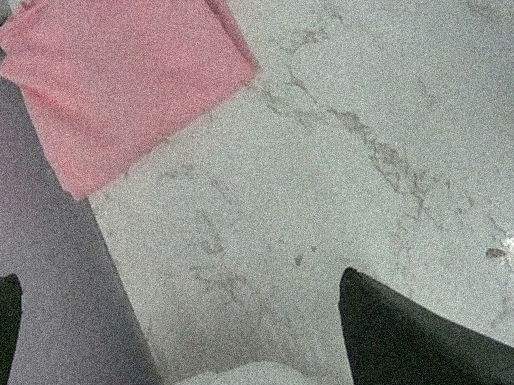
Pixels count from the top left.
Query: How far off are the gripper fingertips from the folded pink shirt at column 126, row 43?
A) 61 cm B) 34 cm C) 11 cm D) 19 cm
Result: B
